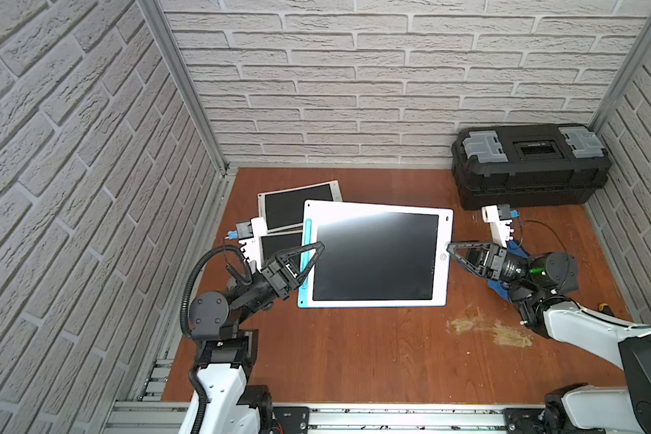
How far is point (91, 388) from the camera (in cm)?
71.2
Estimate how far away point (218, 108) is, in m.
1.101
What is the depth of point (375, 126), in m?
1.156
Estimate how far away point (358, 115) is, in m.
1.123
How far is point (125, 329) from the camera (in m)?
0.806
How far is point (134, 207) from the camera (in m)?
0.826
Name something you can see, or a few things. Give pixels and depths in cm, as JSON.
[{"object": "black plastic toolbox", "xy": [540, 165], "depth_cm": 103.0}]
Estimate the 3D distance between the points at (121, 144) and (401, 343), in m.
0.759
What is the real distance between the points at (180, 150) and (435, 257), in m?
0.770
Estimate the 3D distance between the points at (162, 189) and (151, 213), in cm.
7.6
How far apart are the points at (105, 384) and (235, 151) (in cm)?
72.3
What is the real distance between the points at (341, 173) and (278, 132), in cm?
24.0
